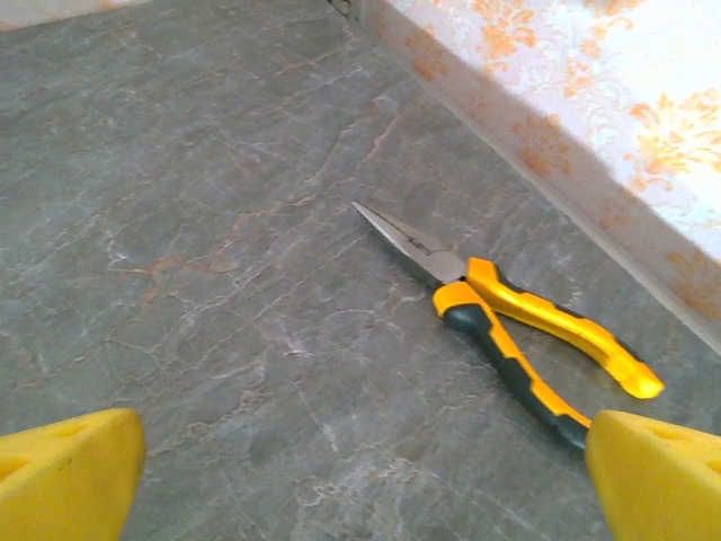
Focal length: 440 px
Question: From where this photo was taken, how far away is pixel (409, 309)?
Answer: 0.212 meters

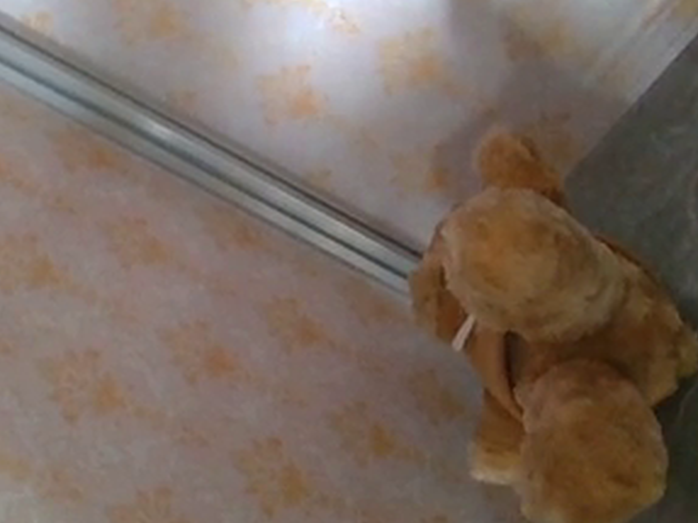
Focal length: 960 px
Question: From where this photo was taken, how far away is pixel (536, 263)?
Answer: 0.427 meters

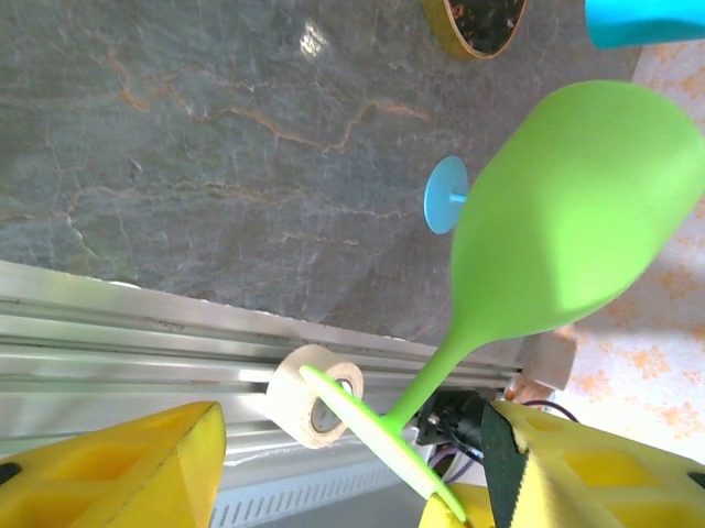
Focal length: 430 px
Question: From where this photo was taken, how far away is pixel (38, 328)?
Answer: 0.200 meters

